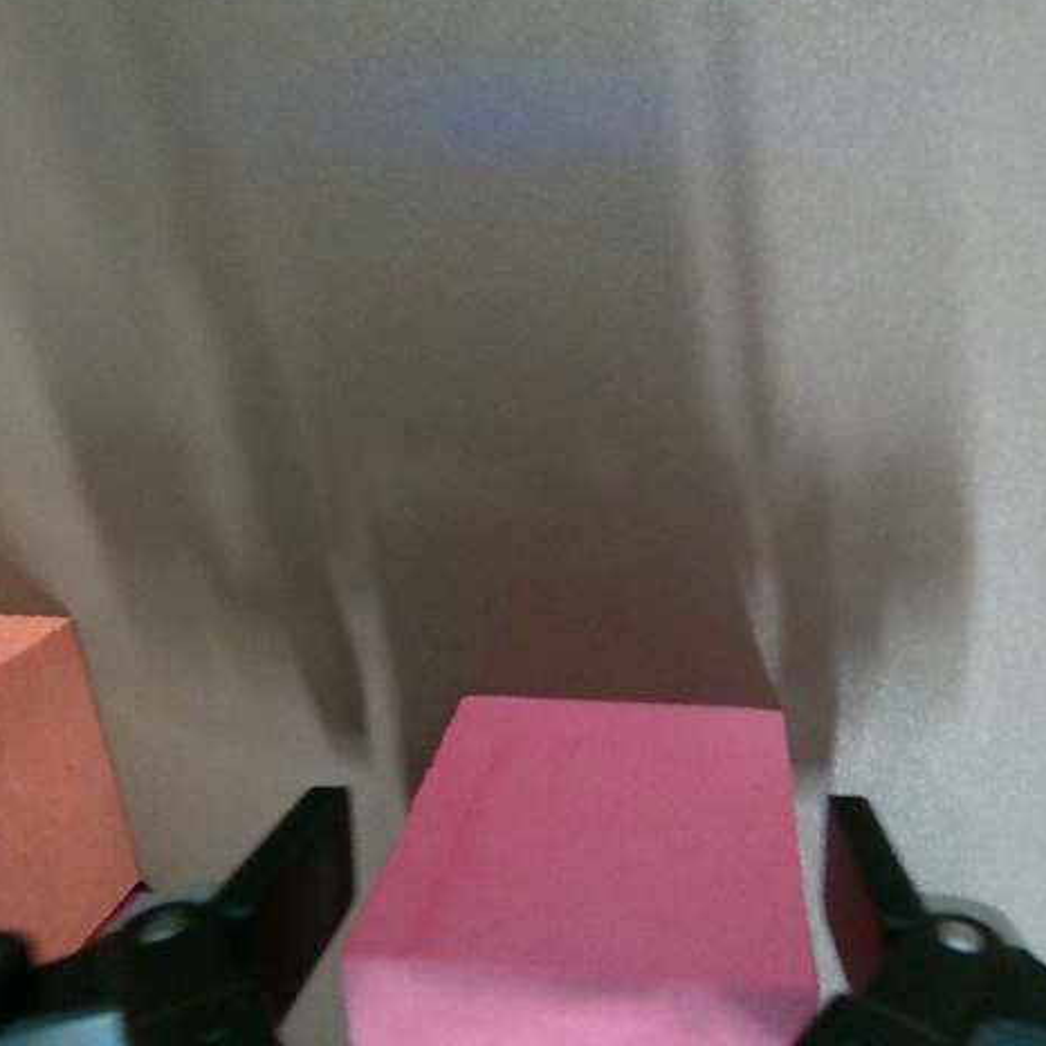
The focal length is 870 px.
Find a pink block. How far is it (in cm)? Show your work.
Pixel: (589, 883)
Edge pixels: (382, 870), (800, 870)
Size in pixels = 800 - 382 = 418 px
Actual size: about 5.7 cm
Depth = focal length * actual size / size in pixels = 870 * 5.7 / 418 = 11.9 cm
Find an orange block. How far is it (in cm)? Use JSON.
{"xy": [25, 845], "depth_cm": 15.4}
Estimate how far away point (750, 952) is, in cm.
10.7
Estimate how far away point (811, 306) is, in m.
0.133
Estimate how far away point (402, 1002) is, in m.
0.103
